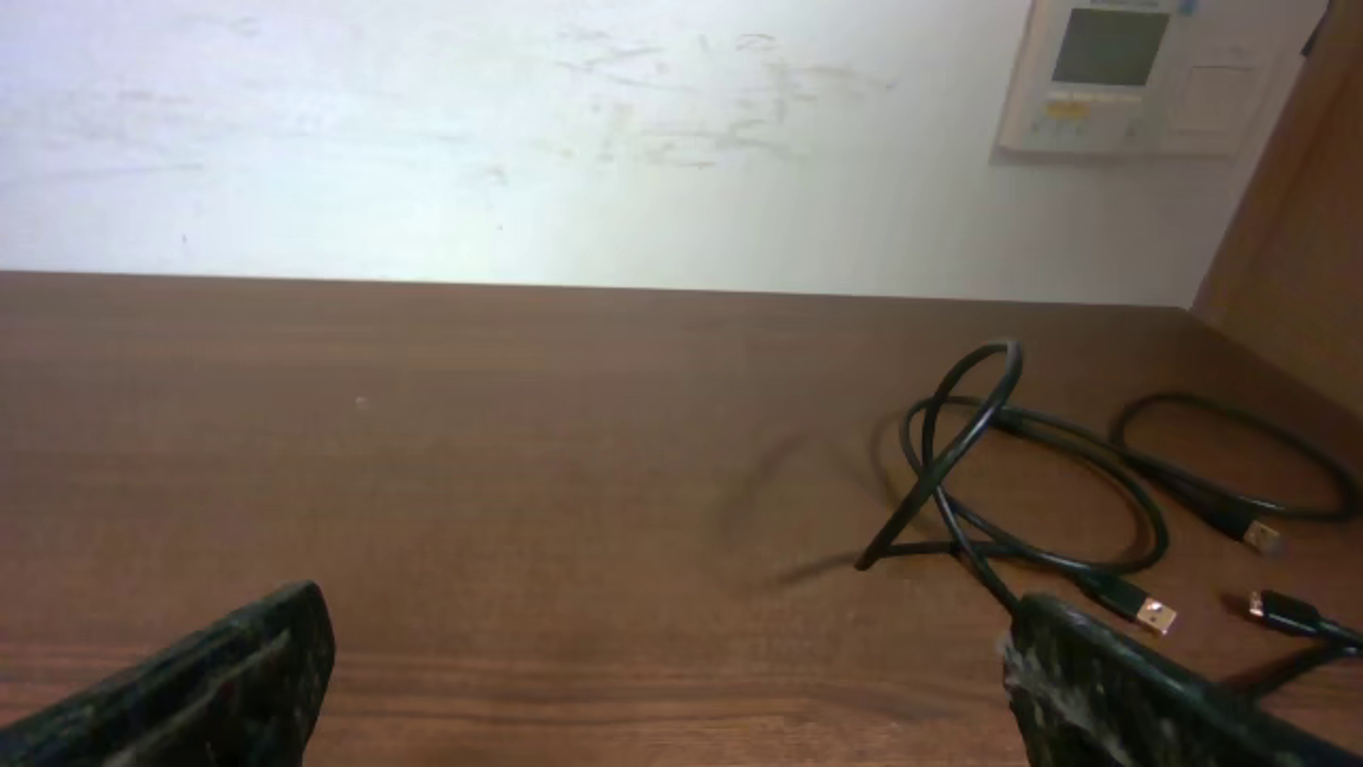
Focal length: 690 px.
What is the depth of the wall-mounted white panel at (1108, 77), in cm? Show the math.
Physical span ≈ 21.9 cm
Endpoints: (1014, 77), (1274, 77)
Span in pixels = 1274 - 1014 = 260 px
Depth = focal length * physical span / span in pixels = 690 * 21.9 / 260 = 58.1 cm
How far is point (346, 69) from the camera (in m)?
0.522
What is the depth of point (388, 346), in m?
0.507
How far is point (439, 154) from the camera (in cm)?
55.8
